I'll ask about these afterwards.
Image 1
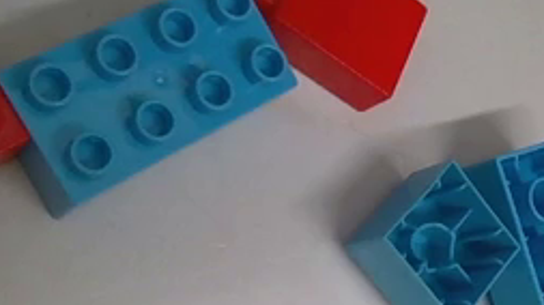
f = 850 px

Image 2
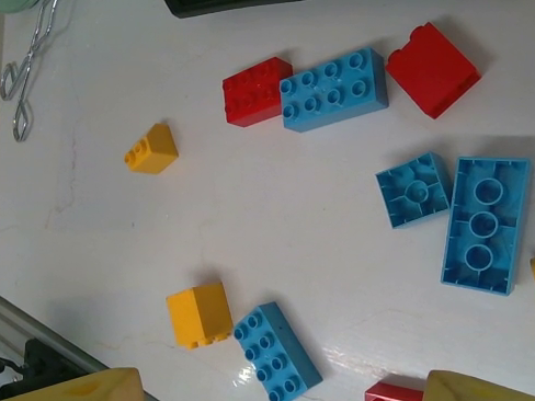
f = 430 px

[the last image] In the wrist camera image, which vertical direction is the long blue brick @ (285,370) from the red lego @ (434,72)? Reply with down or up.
Down
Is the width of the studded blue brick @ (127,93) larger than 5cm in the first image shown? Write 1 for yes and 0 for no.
0
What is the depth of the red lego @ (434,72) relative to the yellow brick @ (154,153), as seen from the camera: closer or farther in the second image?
Closer
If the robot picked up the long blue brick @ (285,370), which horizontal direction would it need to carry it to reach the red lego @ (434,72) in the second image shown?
Right
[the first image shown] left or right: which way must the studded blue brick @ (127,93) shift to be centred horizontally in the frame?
Right
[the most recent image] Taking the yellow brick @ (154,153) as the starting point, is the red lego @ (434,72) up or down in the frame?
Up
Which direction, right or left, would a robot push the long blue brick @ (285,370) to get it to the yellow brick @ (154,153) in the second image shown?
Left
